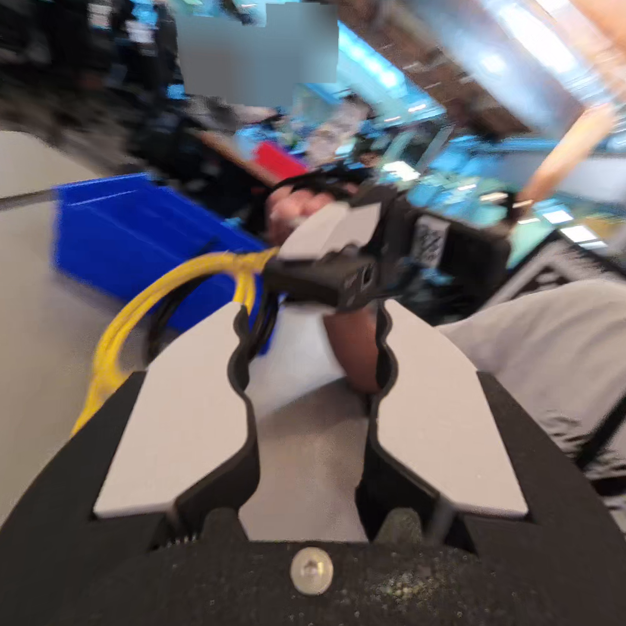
Query: Which is nearer in depth, the spot at column 607, row 14 or the spot at column 375, row 219?
Result: It's the spot at column 375, row 219.
Query: Tell me the distance from the camera to the spot at column 124, row 565.
Result: Roughly 2.0in from the viewpoint.
Query: What's the depth of the spot at column 94, row 387 in this frame?
Result: 8.4in from the camera.
Query: Are the camera and the spot at column 591, row 168 separated by more than 80in?
Result: Yes.
Query: The spot at column 375, row 219 to the spot at column 94, row 387, how far?
Result: Roughly 8.5in in a straight line.
